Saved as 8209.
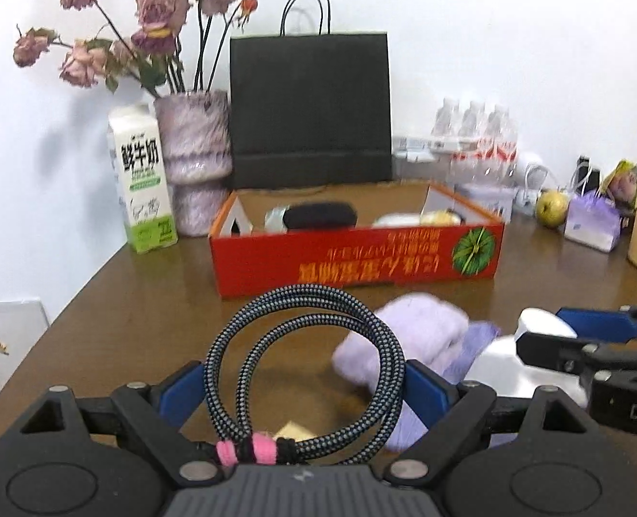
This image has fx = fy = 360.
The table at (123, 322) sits 33.4 cm from the camera.
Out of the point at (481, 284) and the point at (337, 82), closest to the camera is the point at (481, 284).
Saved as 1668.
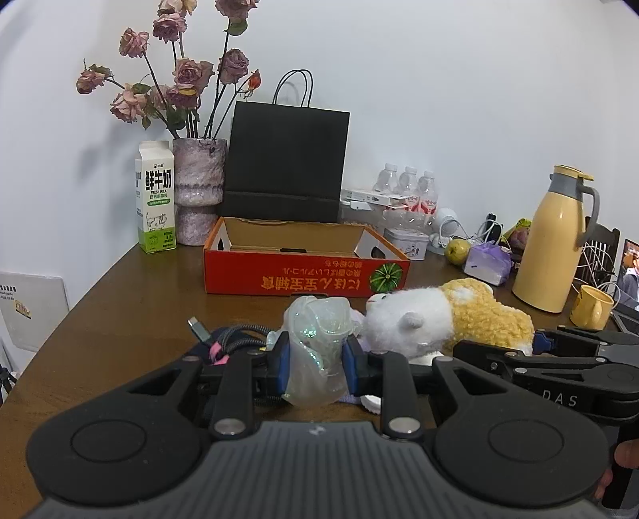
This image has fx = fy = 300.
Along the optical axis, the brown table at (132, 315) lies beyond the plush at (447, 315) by 14.6 cm.
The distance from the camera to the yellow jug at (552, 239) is 47.0 cm.
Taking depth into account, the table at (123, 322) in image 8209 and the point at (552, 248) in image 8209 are 60.9 cm apart.
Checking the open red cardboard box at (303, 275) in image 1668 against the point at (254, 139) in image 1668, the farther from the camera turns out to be the point at (254, 139) in image 1668.
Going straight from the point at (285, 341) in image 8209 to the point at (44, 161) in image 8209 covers 69.2 cm.
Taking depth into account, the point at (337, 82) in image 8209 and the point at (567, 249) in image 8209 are 45.6 cm apart.
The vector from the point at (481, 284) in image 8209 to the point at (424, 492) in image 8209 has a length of 37.7 cm.
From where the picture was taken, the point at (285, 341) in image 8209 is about 30.3 cm away.
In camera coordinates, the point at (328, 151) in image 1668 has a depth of 61.1 cm.
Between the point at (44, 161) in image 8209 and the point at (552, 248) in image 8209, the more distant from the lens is the point at (44, 161) in image 8209.
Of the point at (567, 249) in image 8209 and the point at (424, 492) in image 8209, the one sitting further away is the point at (567, 249) in image 8209.
